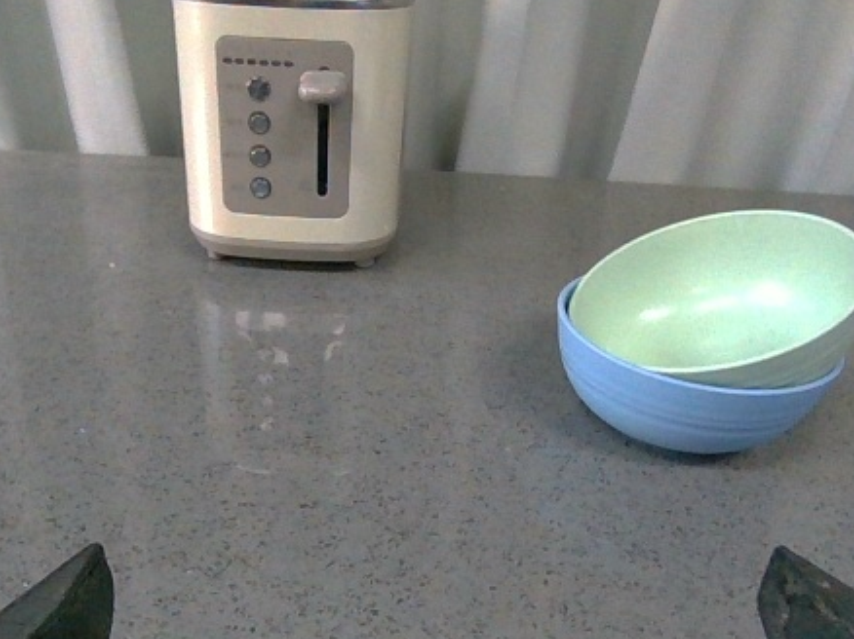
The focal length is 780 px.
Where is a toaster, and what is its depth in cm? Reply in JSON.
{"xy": [293, 47], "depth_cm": 47.0}
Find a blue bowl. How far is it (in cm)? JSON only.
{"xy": [661, 410], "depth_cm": 34.7}
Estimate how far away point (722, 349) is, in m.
0.423
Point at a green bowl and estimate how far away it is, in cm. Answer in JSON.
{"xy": [736, 297], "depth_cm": 42.2}
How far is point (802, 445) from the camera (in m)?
0.396
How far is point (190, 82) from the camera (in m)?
0.492
